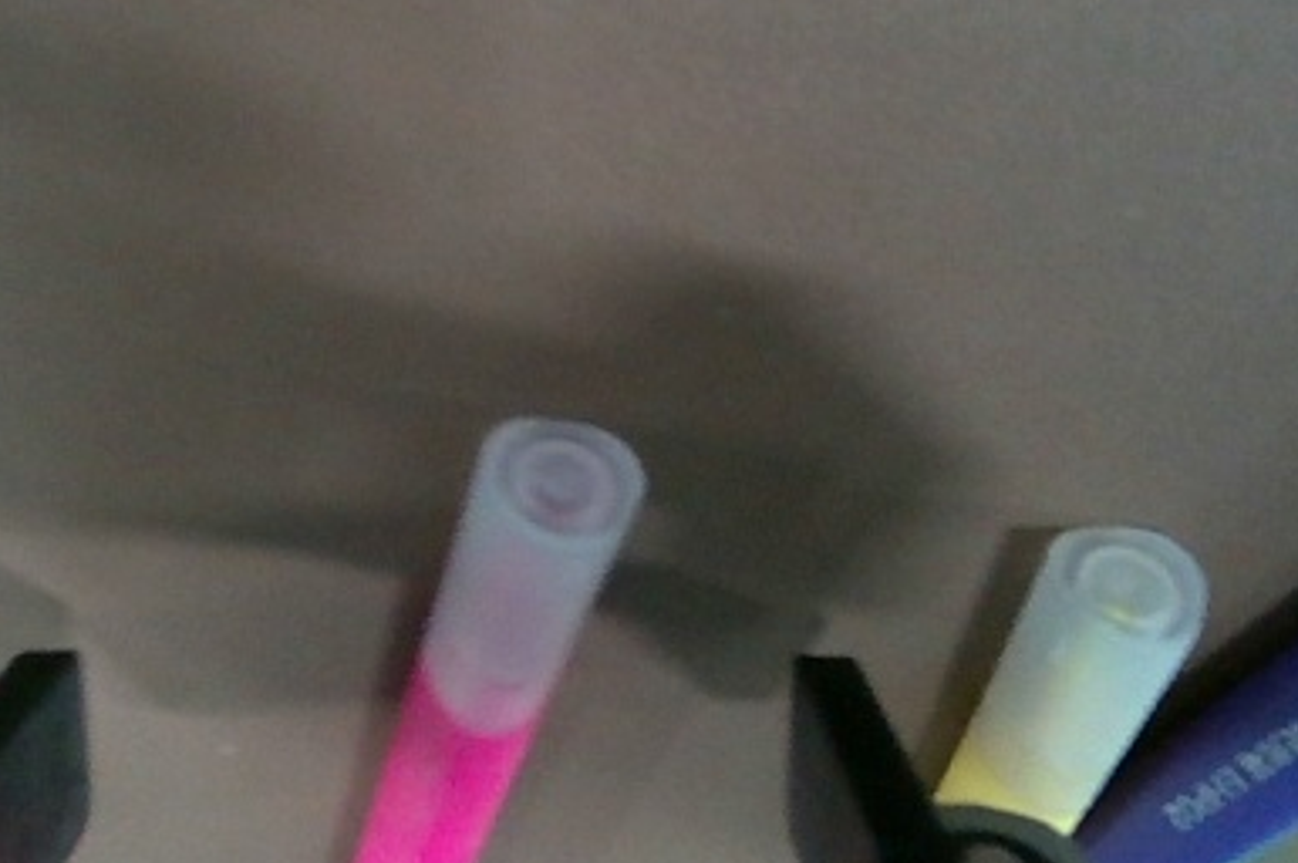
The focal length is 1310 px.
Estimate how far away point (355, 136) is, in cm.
9.8
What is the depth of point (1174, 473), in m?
0.118
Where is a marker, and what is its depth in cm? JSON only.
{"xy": [446, 851], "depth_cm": 15.2}
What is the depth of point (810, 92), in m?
0.093
